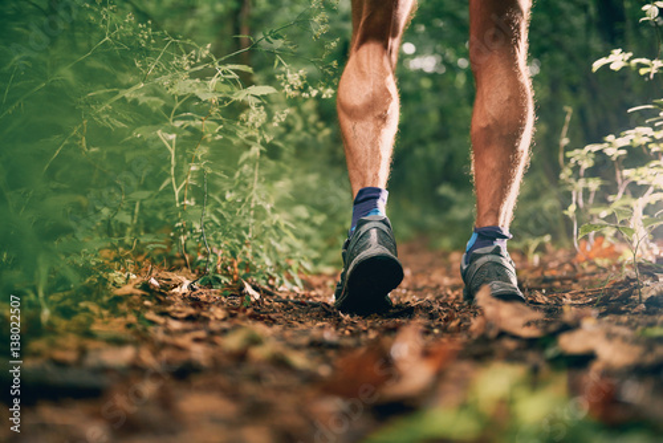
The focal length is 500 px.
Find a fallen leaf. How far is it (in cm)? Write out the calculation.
Position in the image: (505, 317)
Endpoints: (475, 300), (544, 332)
Span in pixels = sqrt((544 - 475)^2 + (332 - 300)^2) = 76 px
Actual span: about 8.6 cm
Depth = focal length * actual span / span in pixels = 500 * 8.6 / 76 = 56.6 cm
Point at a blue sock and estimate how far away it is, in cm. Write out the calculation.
Position in the image: (369, 203)
Endpoints: (350, 234), (382, 189)
Span in pixels = sqrt((382 - 350)^2 + (234 - 189)^2) = 55 px
Actual span: about 9.8 cm
Depth = focal length * actual span / span in pixels = 500 * 9.8 / 55 = 89.1 cm
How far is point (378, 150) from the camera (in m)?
0.892
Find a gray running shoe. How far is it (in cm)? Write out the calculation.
Position in the image: (369, 268)
Endpoints: (360, 313), (379, 215)
Span in pixels = sqrt((379 - 360)^2 + (313 - 215)^2) = 100 px
Actual span: about 16.2 cm
Depth = focal length * actual span / span in pixels = 500 * 16.2 / 100 = 81.0 cm
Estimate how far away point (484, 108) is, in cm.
90.4
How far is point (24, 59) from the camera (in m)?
0.842
